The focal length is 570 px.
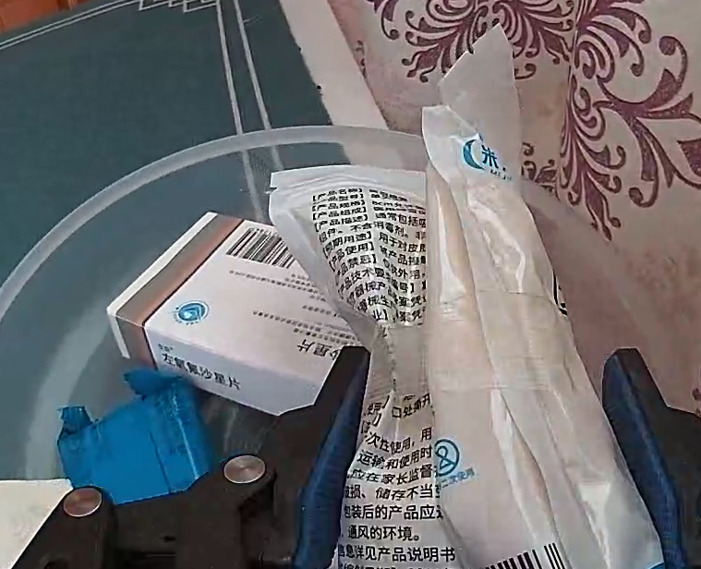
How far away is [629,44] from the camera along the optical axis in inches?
5.12

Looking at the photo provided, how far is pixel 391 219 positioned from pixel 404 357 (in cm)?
3.0

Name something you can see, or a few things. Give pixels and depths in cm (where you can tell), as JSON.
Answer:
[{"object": "blue packet", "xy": [136, 445], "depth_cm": 14.9}, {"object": "white plastic medical packet", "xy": [514, 381], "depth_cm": 9.0}, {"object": "white medicine box", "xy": [235, 315], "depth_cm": 16.7}, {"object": "clear plastic bowl", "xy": [24, 324]}]

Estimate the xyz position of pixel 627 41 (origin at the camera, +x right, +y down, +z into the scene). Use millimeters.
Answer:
(73, -66, 130)

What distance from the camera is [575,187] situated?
18.0 cm

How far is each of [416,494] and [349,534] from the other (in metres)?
0.01

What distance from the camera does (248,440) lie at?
0.17 meters

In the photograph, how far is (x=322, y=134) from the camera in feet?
0.70

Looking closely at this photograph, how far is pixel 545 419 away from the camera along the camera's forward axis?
0.278 feet

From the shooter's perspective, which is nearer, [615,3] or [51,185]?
[615,3]

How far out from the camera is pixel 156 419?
152 mm

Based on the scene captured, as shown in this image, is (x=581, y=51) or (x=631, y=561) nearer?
(x=631, y=561)

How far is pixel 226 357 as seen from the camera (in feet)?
0.52

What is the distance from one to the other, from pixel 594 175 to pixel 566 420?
0.11 metres

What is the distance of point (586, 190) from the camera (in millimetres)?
173

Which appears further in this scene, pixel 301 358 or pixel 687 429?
pixel 301 358

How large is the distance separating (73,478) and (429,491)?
0.11 m

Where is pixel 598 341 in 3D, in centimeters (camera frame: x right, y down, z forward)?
(7.4, 1.8, 15.9)
